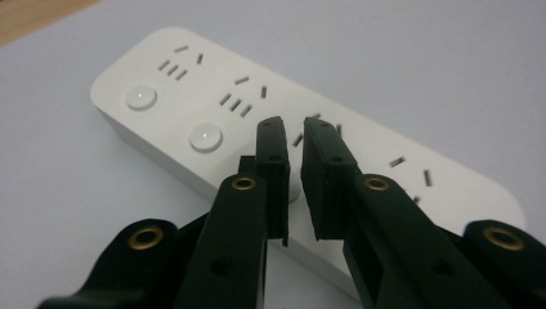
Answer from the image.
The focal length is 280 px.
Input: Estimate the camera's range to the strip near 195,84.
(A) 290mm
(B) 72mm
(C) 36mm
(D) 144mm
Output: (D) 144mm
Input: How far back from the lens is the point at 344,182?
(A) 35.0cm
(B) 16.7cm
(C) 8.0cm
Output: (C) 8.0cm
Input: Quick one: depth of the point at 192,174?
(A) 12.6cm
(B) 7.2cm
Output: (A) 12.6cm
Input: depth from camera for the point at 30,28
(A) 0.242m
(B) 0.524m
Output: (A) 0.242m
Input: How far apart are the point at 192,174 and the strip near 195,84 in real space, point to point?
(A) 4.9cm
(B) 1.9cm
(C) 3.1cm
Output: (A) 4.9cm
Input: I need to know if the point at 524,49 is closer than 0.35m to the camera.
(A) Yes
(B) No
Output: (A) Yes
